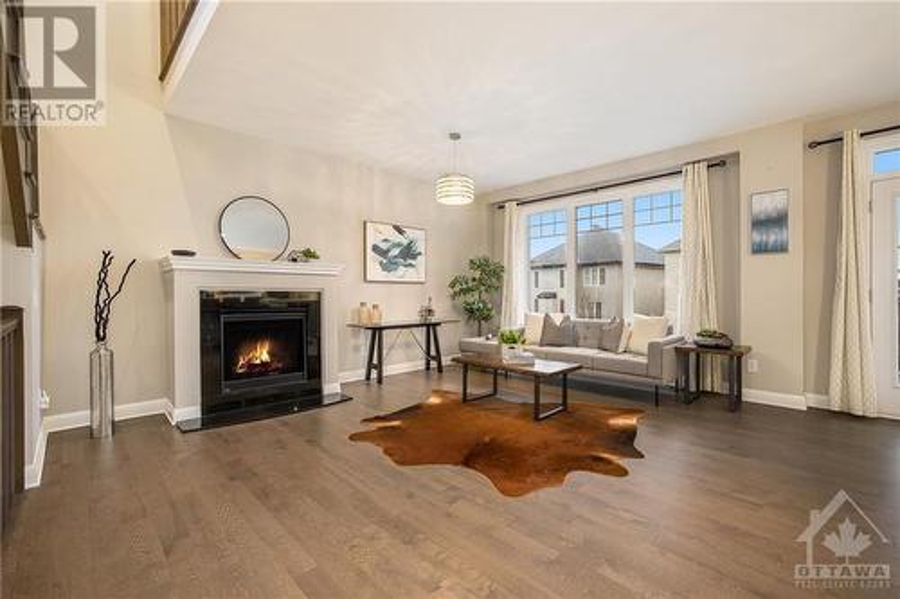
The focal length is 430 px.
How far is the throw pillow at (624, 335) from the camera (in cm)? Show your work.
Opposite edges: (628, 321), (621, 353)
Actual span ≈ 38.8 cm
Span in pixels = √((628 - 621)² + (353 - 321)²) = 33 px
Distance from the camera = focal length × actual span / span in pixels = 430 × 38.8 / 33 = 505.6 cm
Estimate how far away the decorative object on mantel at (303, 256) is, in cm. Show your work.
Opposite edges: (286, 258), (318, 253)
Actual span ≈ 35.4 cm
Span in pixels = √((318 - 286)² + (258 - 253)²) = 32 px
Distance from the camera = focal length × actual span / span in pixels = 430 × 35.4 / 32 = 475.7 cm
